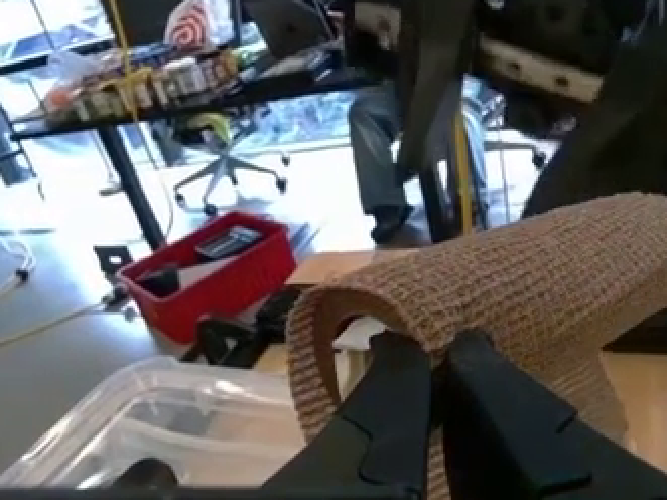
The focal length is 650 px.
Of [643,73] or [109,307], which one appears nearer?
[643,73]

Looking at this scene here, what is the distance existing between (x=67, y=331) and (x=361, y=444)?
113.27 inches

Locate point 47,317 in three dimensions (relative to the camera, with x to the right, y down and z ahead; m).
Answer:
(-1.258, 0.299, 2.905)

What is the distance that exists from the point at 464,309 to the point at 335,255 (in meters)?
0.706

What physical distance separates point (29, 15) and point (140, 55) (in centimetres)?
189.8

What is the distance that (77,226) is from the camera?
3855 millimetres

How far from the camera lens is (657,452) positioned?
0.423 meters

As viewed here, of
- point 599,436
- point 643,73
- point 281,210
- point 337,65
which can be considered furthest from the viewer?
point 281,210

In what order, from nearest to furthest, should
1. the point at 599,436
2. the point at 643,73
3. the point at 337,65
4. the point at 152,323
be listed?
the point at 599,436
the point at 643,73
the point at 337,65
the point at 152,323

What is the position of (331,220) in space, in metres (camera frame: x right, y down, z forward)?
(-0.007, -0.132, 2.989)

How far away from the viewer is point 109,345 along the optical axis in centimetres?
251.1

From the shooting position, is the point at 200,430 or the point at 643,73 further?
the point at 200,430

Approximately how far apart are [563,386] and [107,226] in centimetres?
382.4

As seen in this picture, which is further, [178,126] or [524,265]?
[178,126]

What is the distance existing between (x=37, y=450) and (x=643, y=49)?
0.329m

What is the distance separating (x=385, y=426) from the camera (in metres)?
0.072

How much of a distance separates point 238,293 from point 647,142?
89.09 inches

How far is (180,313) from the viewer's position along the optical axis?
2.300 m

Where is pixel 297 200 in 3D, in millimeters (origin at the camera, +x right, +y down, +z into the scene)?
(-182, -249, 3331)

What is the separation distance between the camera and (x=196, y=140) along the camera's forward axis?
138.47 inches

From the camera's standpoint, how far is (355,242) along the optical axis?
2.724m

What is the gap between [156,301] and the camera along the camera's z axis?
2.284m

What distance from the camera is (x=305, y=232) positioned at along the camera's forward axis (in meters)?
2.947
